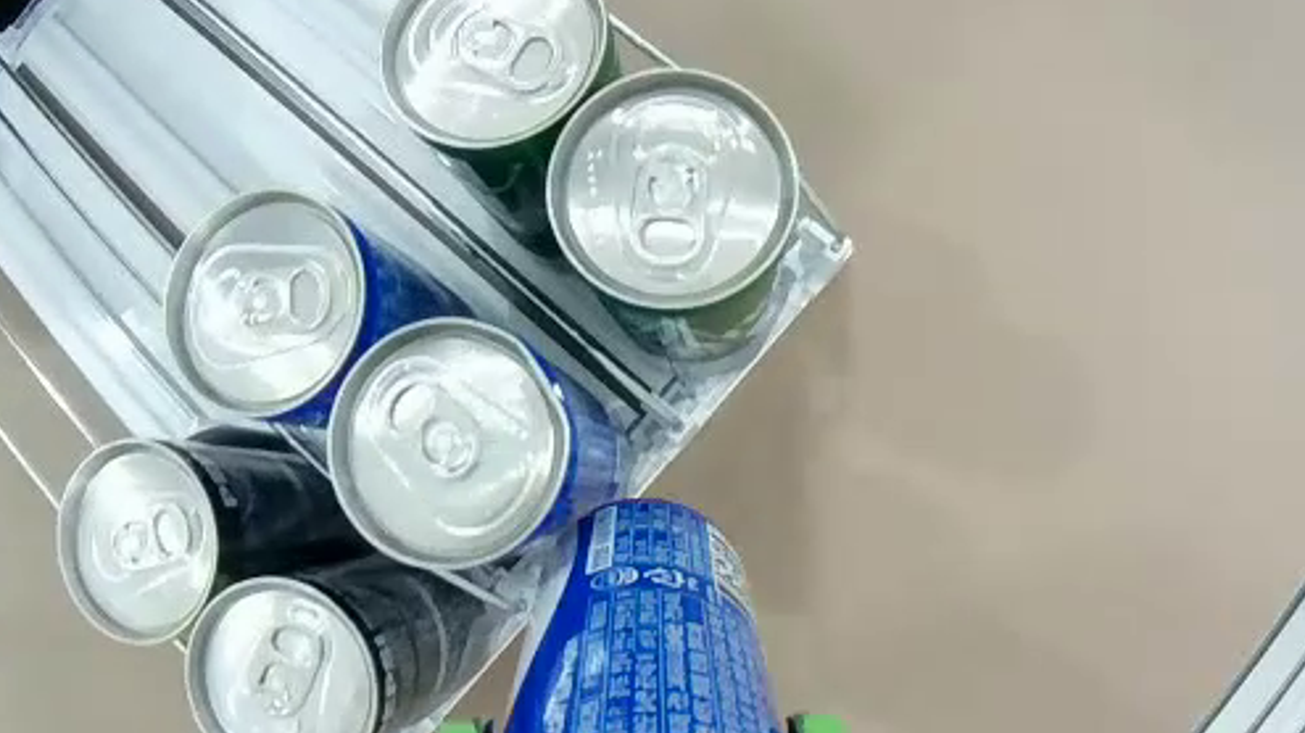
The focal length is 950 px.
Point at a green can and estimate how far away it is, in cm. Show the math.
Location: (673, 177)
Edge pixels: (550, 171), (789, 247)
Size in the image = sqrt((789 - 550)^2 + (247 - 171)^2) = 251 px
True size ≈ 5.2 cm
Distance from the camera = focal length * true size / size in the image = 950 * 5.2 / 251 = 19.7 cm
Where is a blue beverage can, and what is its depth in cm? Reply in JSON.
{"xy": [280, 291], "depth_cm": 19.8}
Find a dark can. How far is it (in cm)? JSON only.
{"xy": [162, 526], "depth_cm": 21.8}
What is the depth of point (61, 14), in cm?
35.2
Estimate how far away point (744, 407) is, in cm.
33.0
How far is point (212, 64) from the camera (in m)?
0.344
